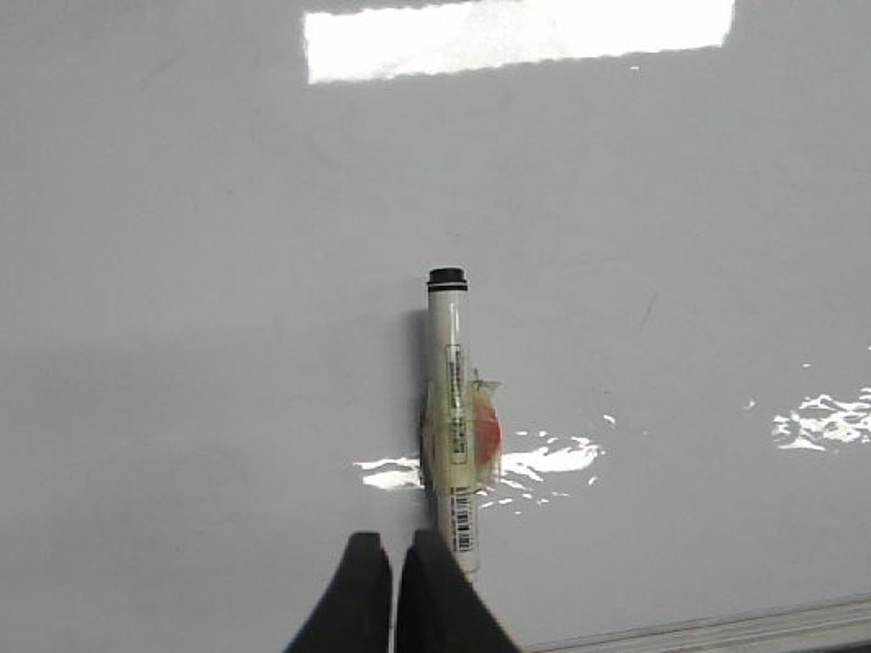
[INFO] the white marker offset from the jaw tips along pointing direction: 17 cm
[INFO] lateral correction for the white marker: 2 cm to the right
